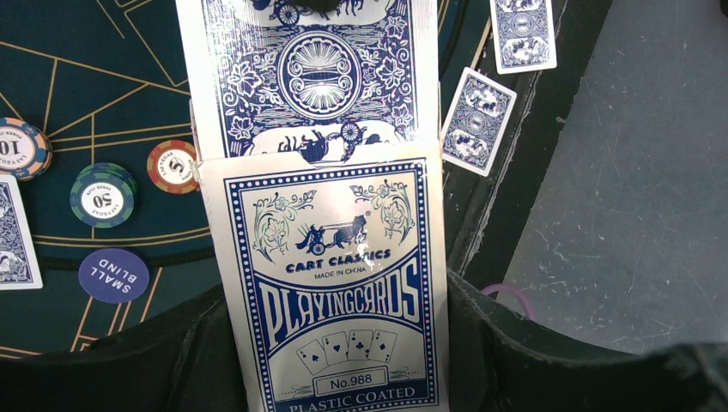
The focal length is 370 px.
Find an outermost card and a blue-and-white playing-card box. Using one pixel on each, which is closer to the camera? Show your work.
Outermost card: pixel (19, 262), depth: about 26.4 cm
Blue-and-white playing-card box: pixel (306, 77), depth: about 9.3 cm
Compare the depths: 9.3 < 26.4
Answer: blue-and-white playing-card box
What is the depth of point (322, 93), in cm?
9.4
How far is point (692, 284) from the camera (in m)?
0.455
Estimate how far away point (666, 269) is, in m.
0.441
